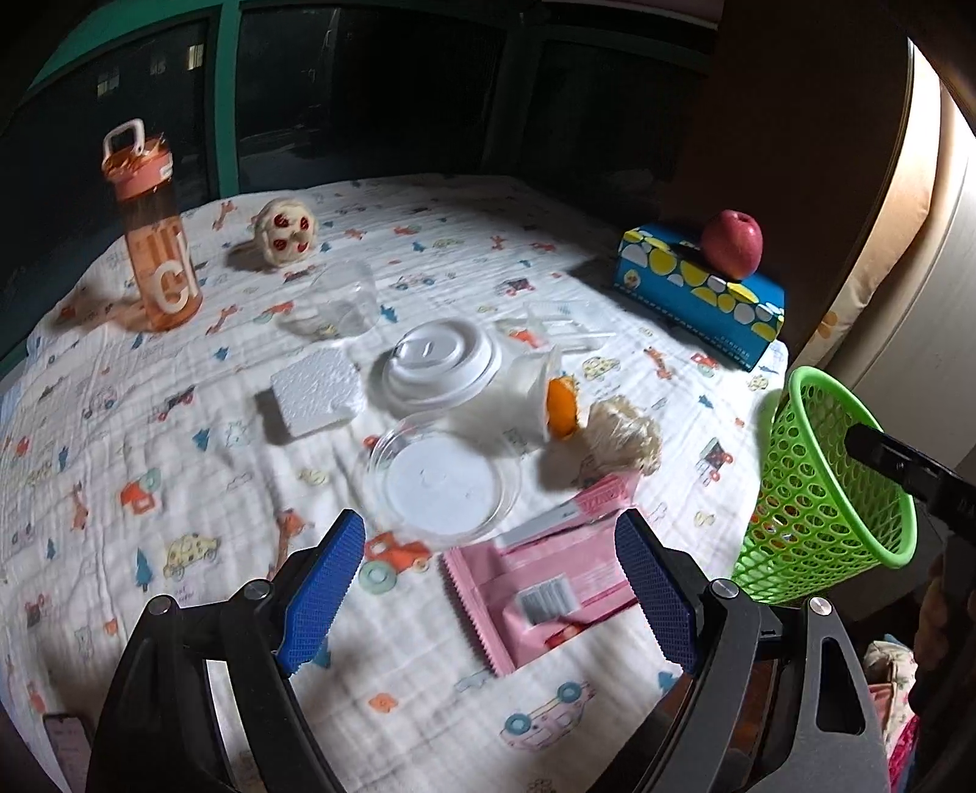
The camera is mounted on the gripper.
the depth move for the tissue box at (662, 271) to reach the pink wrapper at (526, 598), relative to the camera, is closer
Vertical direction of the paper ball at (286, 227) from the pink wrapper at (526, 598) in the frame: up
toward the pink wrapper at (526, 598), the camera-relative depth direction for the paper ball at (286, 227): closer
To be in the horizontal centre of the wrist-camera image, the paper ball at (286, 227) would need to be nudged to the right.
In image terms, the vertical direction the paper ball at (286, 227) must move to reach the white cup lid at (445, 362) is down.
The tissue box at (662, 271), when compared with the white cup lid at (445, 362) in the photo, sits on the right.
